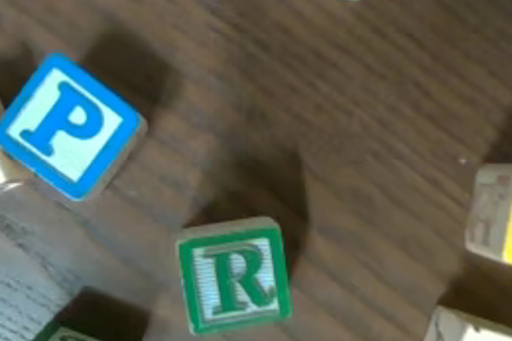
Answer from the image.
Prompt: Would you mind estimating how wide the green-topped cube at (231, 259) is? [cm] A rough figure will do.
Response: I'd put it at 3 cm.

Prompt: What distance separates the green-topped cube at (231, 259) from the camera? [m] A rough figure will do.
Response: I'd estimate 0.18 m.

